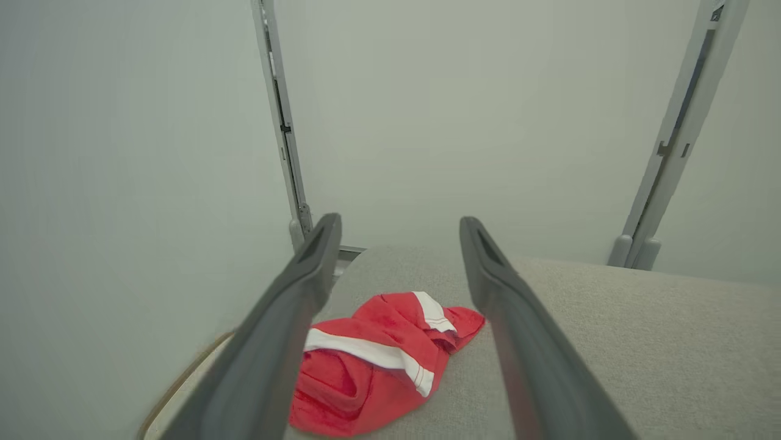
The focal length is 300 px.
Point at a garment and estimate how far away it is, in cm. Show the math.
Pixel: (378, 353)
Edge pixels: (358, 309), (406, 412)
Size in the image = sqrt((406 - 358)^2 + (412 - 309)^2) = 114 px
Actual size: about 12.2 cm
Depth = focal length * actual size / size in the image = 300 * 12.2 / 114 = 32.1 cm
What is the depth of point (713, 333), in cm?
36.0
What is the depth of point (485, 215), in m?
0.875
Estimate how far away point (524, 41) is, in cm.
66.3
